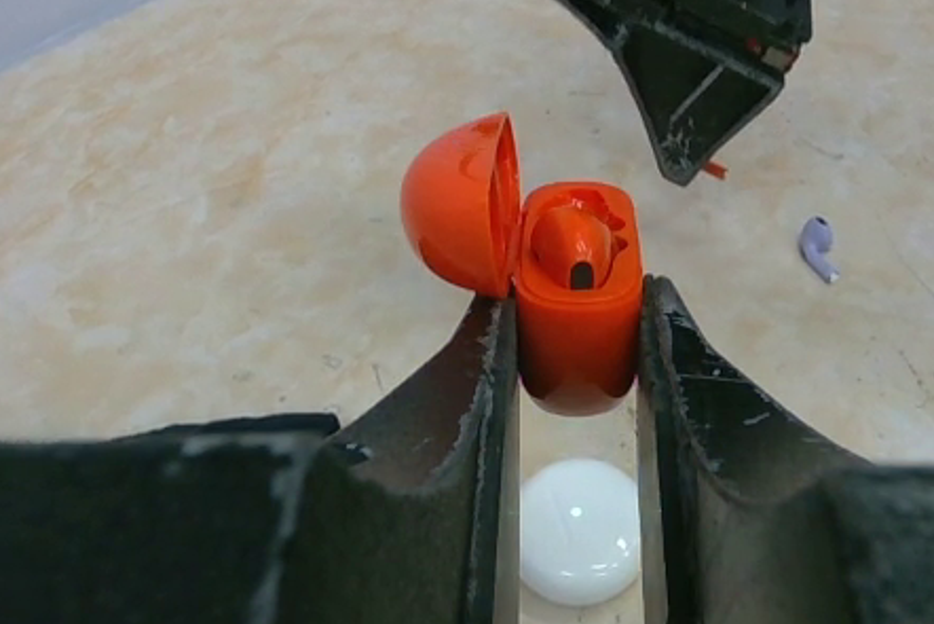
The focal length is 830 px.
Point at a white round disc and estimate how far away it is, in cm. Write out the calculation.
Position in the image: (577, 508)
Opposite edges: (580, 460), (580, 606)
Span in the image = 606 − 460 = 146 px
Real span ≈ 4.7 cm
Distance from the camera = focal length × real span / span in the image = 830 × 4.7 / 146 = 26.7 cm
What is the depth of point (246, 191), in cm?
45.0
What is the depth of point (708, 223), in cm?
40.9
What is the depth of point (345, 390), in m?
0.34
